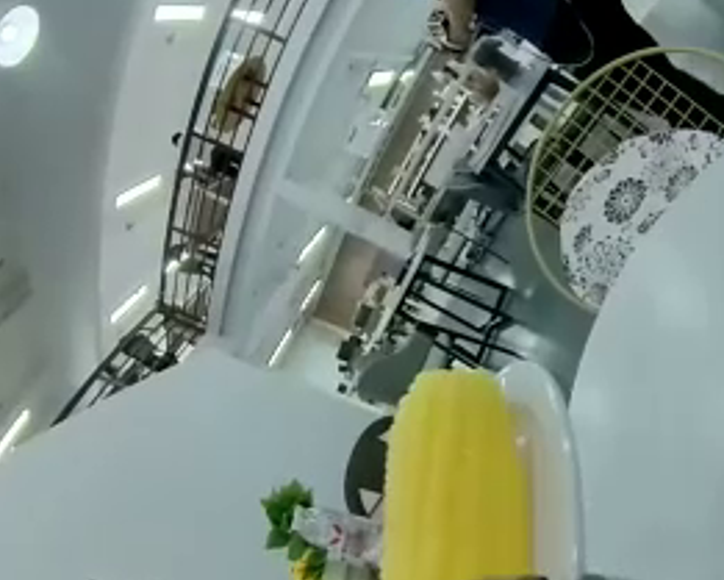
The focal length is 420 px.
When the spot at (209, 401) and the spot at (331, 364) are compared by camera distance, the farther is the spot at (331, 364).
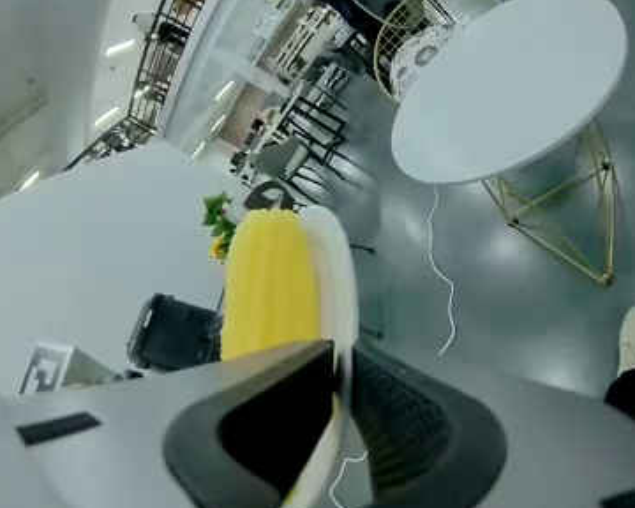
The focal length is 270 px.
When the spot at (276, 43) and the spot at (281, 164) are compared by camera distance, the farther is the spot at (276, 43).
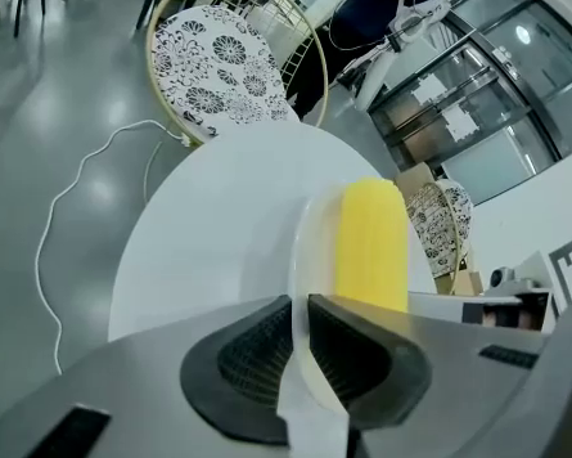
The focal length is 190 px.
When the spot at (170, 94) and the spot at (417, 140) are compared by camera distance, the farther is the spot at (417, 140).
